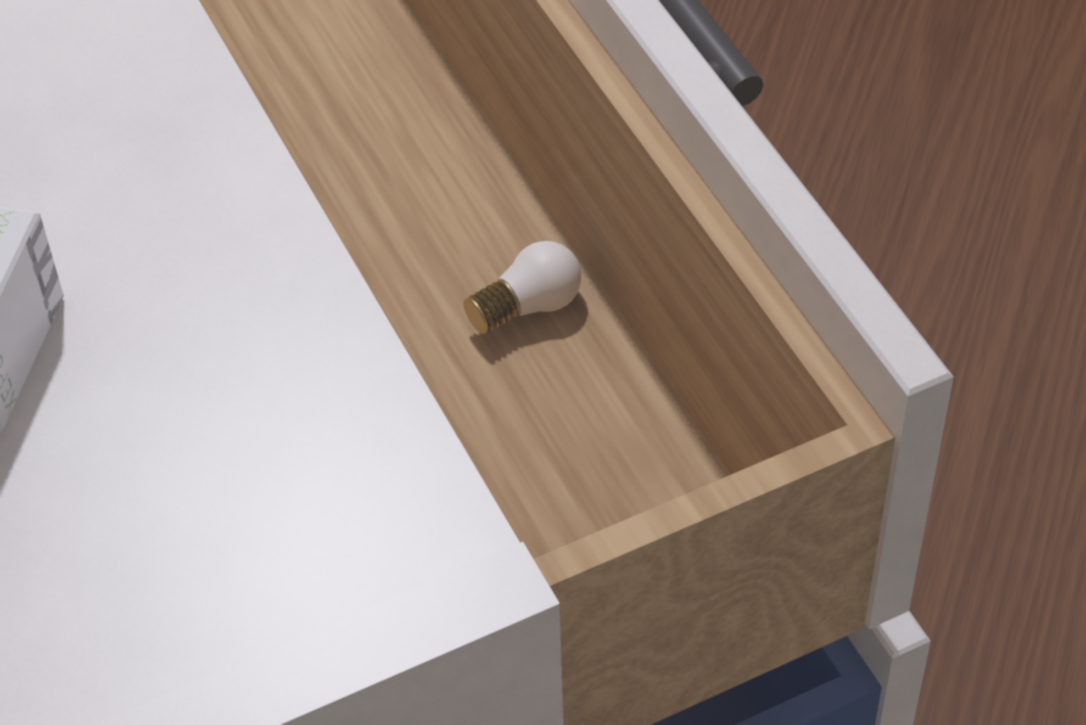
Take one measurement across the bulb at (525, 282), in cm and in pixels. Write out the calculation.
Actual size ≈ 3.5 cm
Opposite edges: (463, 304), (579, 265)
Apparent size = √((579 - 463)² + (304 - 265)²) = 122 px
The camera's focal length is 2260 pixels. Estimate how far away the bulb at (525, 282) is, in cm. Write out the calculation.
Depth = focal length · actual size / apparent size = 2260 · 3.5 / 122 = 64.8 cm
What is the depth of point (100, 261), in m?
0.511
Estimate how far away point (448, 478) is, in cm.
47.1
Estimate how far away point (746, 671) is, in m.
0.572
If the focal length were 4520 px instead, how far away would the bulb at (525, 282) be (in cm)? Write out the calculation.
Depth = focal length · actual size / apparent size = 4520 · 3.5 / 122 = 129.7 cm
